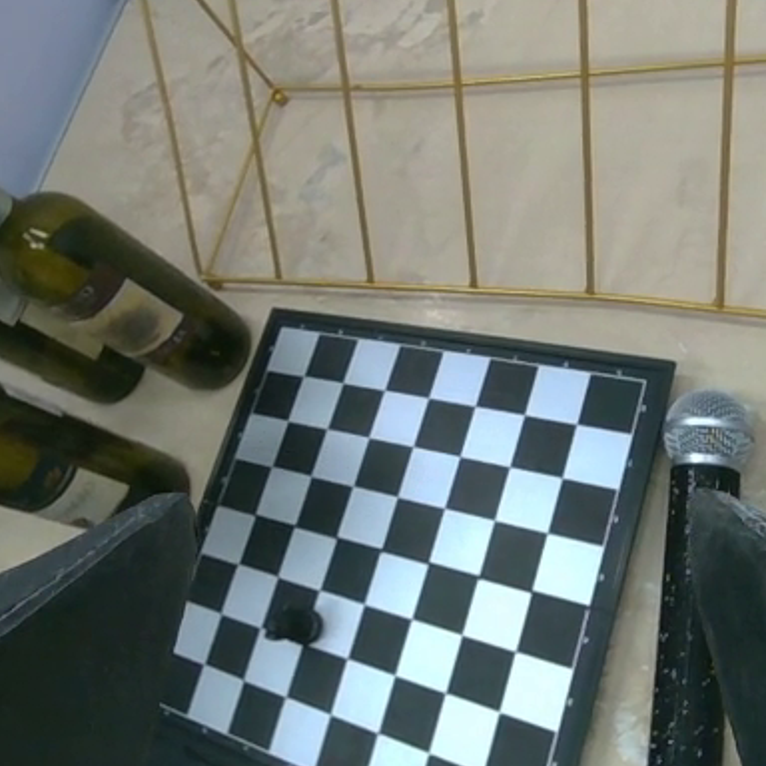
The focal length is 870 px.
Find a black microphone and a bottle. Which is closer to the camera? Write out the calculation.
Black microphone: at (705, 433), depth ≈ 48.3 cm
Bottle: at (70, 260), depth ≈ 54.1 cm
Comparison: 48.3 < 54.1
Closer to the camera: black microphone
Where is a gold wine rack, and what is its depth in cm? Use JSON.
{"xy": [276, 94], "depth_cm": 78.9}
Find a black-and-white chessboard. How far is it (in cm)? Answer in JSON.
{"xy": [423, 497], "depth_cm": 56.9}
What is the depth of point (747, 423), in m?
0.488
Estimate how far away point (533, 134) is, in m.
0.660
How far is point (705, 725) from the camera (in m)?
0.448
